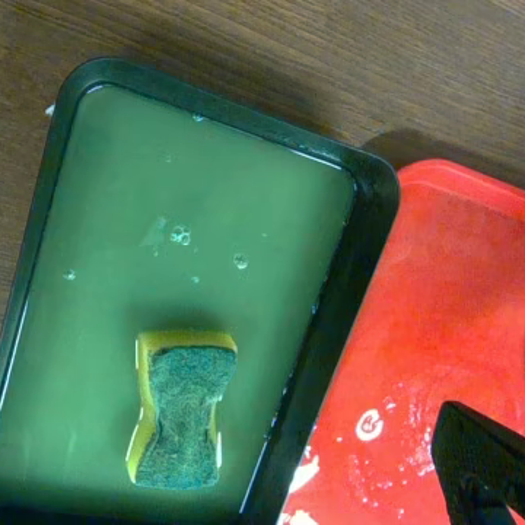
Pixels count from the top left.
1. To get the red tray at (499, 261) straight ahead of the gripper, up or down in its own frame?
down
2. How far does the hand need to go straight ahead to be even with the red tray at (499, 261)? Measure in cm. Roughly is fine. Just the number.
24
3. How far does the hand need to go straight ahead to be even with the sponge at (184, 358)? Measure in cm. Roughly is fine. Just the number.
14
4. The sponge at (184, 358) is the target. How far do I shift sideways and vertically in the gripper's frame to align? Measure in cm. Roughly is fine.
1 left and 9 down
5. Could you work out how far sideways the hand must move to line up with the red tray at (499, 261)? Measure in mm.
214 right
